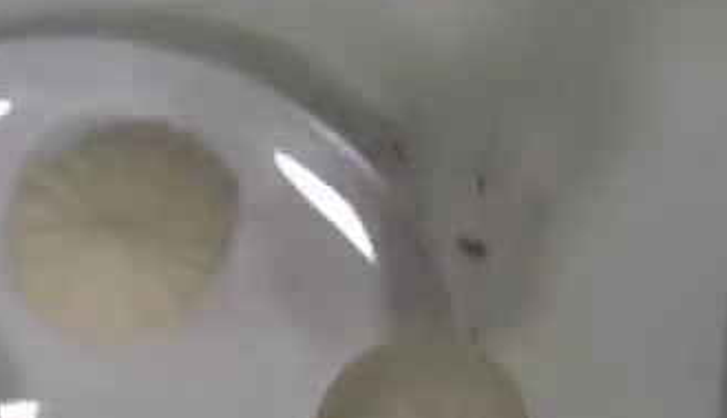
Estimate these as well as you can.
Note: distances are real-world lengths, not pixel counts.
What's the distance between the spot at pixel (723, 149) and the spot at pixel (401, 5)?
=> 189 mm
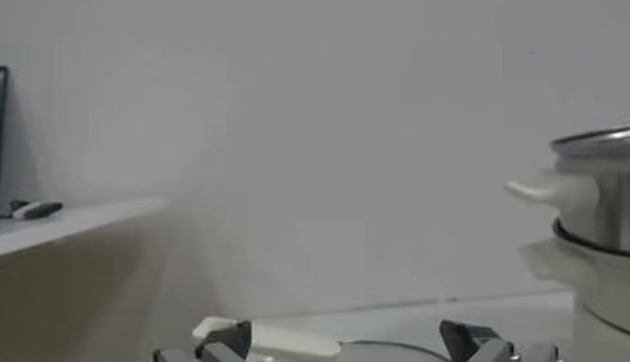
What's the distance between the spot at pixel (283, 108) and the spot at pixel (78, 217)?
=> 310 mm
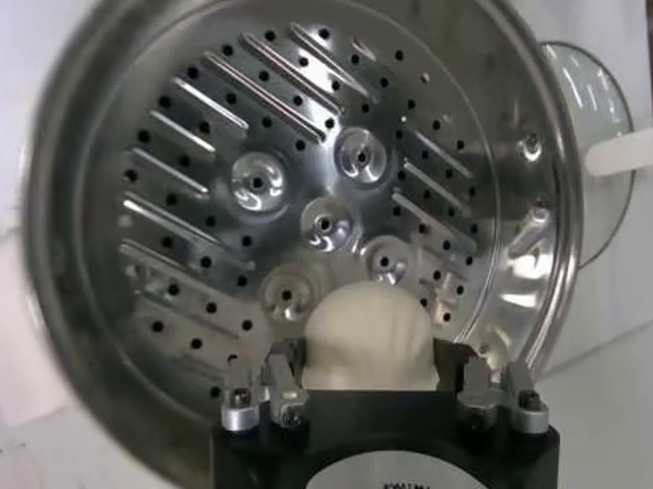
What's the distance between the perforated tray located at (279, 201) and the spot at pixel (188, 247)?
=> 61 mm
